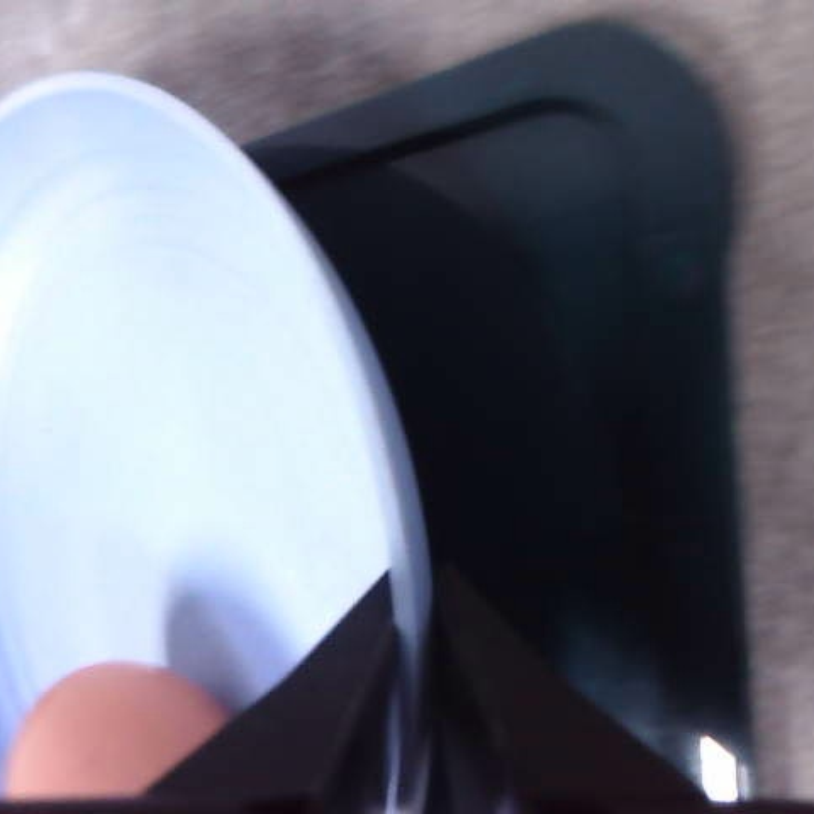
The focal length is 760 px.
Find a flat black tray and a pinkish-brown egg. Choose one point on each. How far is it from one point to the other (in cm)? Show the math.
Flat black tray: pixel (592, 340), depth ≈ 12.2 cm
Pinkish-brown egg: pixel (102, 731), depth ≈ 14.9 cm
Offset across the image ≈ 11.5 cm
Depth offset = 14.9 - 12.2 = 2.7 cm
Total distance = sqrt(offset across the image^2 + depth offset^2) = sqrt(11.5^2 + 2.7^2) = 11.8 cm
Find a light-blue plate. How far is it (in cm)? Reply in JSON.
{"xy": [119, 375], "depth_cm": 18.0}
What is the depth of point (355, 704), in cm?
7.9
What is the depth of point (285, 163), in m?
0.16
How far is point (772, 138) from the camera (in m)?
0.11
